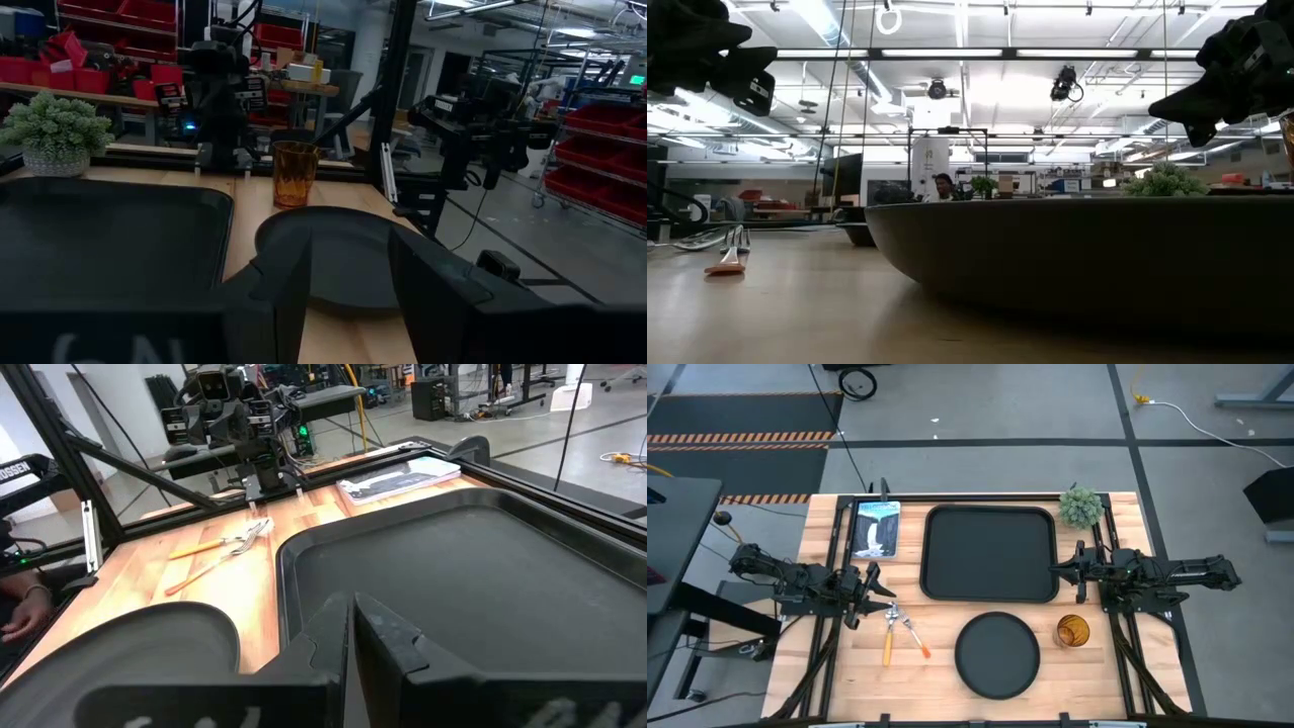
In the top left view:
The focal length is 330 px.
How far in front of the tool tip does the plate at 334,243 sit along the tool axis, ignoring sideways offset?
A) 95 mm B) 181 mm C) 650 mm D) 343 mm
D
